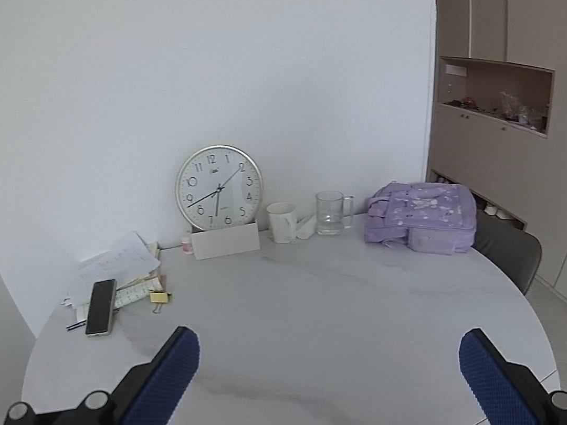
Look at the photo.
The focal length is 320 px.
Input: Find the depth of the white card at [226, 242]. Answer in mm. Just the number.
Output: 865
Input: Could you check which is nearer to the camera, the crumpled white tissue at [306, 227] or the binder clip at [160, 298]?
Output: binder clip
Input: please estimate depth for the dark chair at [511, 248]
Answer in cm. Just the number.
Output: 82.5
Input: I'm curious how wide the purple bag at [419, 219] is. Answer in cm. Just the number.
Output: 32.9
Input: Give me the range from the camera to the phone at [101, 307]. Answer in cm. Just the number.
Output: 62.9
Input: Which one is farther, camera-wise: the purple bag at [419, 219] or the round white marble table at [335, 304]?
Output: purple bag
